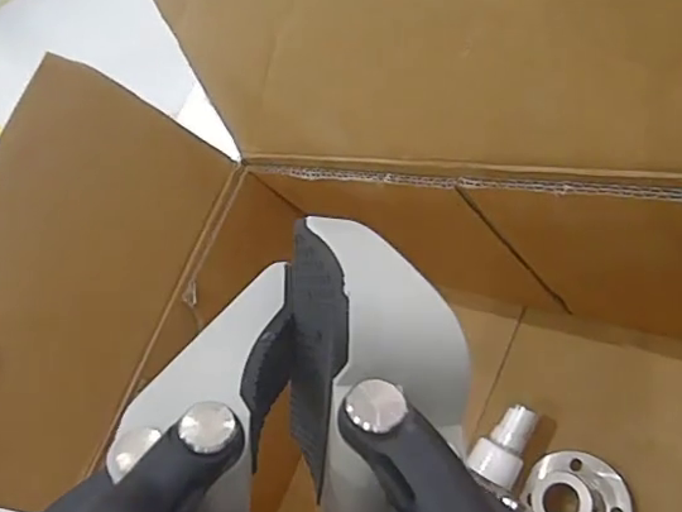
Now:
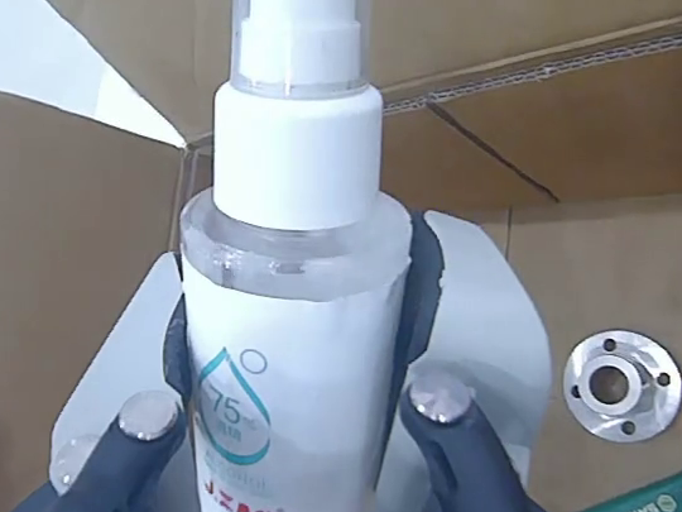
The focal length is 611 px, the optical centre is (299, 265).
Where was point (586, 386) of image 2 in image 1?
[540, 497]
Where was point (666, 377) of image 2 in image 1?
out of view
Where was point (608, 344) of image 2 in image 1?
[574, 464]
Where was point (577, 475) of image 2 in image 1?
out of view
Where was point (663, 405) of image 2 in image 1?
out of view
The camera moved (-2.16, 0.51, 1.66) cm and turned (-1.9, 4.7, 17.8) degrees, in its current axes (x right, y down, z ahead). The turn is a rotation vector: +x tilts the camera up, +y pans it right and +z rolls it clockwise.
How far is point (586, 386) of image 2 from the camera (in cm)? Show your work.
Match in image 1: (540, 497)
Lens distortion: too large to triangulate
Estimated depth ≈ 31.3 cm
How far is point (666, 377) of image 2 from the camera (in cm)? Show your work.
Match in image 1: out of view, so can't triangulate
Estimated depth ≈ 29.9 cm
